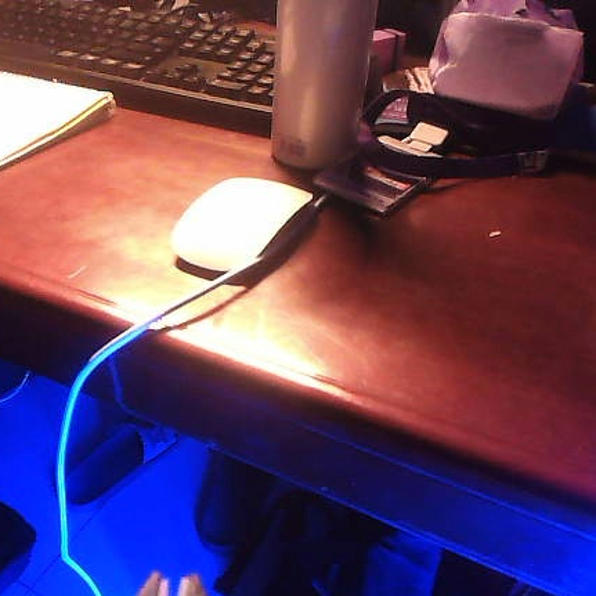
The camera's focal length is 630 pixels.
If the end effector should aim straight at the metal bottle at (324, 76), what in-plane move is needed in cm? right: 6.5 centimeters / up: 2.5 centimeters
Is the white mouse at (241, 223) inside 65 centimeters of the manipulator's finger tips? yes
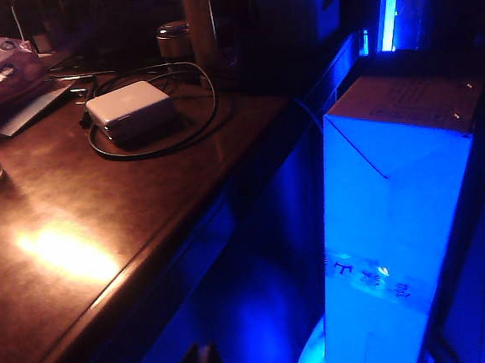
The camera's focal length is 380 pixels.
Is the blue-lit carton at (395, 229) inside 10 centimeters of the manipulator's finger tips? no
